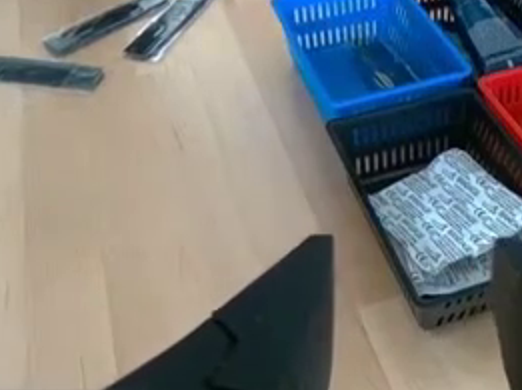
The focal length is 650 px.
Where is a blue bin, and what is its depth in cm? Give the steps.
Pixel: (377, 59)
Opposite edges: (294, 61), (434, 26)
Span in the image = sqrt((434 - 294)**2 + (61 - 26)**2) = 144 px
Actual span ~ 11.7 cm
Depth = focal length * actual span / span in the image = 650 * 11.7 / 144 = 52.8 cm
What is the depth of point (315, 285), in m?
0.08
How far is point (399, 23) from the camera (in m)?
0.56
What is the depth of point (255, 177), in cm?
47.3
